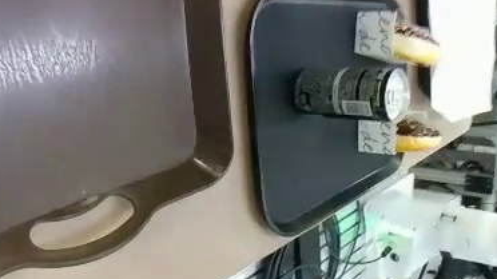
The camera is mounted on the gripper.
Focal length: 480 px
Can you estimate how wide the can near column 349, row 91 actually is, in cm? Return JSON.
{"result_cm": 5.1}

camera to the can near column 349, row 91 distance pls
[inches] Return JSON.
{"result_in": 18.1}

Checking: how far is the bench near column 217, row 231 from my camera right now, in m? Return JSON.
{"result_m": 0.443}

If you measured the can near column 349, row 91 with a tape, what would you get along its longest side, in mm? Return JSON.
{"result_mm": 119}

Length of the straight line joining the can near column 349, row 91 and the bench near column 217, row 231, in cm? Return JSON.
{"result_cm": 18.3}

